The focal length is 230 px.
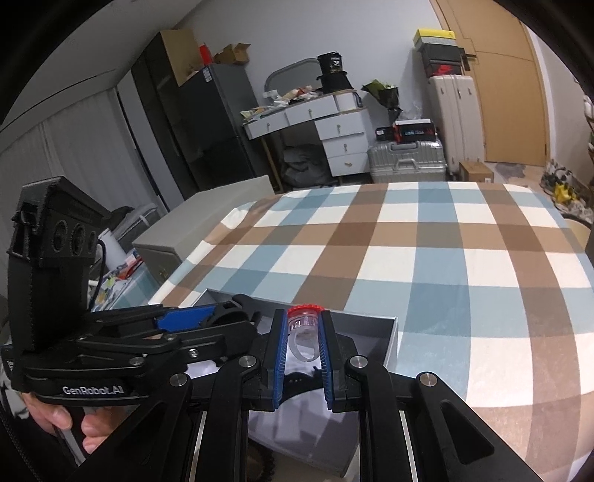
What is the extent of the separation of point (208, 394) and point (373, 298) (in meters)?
0.19

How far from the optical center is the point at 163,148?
2.17m

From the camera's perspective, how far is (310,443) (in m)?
0.12

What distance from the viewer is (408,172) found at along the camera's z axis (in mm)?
1166

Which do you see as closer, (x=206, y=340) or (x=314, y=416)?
(x=206, y=340)

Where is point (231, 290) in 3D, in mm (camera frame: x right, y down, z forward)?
(-103, 47, 314)

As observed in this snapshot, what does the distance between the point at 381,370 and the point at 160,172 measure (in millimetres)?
3234

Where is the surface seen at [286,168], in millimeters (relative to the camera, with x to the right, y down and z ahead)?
(-153, -799, 1926)

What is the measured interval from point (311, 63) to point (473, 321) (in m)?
2.11

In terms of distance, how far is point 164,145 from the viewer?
212.7cm

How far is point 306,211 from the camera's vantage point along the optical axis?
1.477 ft

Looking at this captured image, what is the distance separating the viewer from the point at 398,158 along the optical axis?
3.802 feet

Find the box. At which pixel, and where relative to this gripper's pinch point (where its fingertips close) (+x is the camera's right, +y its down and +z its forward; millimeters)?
(390,345), offset (46, 11, -17)

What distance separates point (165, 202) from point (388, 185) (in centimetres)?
322.2

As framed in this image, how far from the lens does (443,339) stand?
6.26 inches

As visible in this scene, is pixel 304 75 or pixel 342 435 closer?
pixel 342 435

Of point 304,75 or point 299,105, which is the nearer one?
point 299,105

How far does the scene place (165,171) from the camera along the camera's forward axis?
7.866 ft
